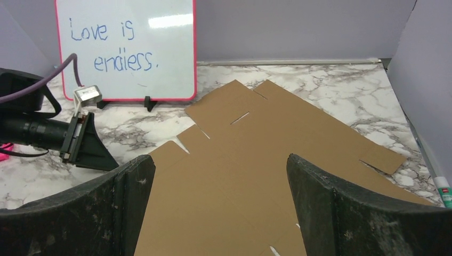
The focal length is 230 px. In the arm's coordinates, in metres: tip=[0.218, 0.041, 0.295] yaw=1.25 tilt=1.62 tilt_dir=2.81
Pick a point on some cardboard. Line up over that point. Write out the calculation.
Cardboard: at (220, 212)
Where the gripper would land: below the image
Gap right in the image: about -0.045 m
Gap up in the image: about 0.087 m
Image right, in the arm's axes = (cos(yaw), sin(yaw)) = (cos(1.25), sin(1.25)) = (0.315, 0.949)
Image up, in the arm's axes = (-sin(yaw), cos(yaw)) = (-0.949, 0.315)
Move = gap right * image right + gap up * image up = -0.045 * (0.315, 0.949) + 0.087 * (-0.949, 0.315) = (-0.097, -0.015) m
Target = tip + move = (0.218, 0.041) + (-0.097, -0.015) = (0.121, 0.026) m
Distance to move = sqrt((-0.097)^2 + (-0.015)^2) = 0.098 m
Lined up before moving (within 0.02 m)? 0.098 >= 0.02, so no
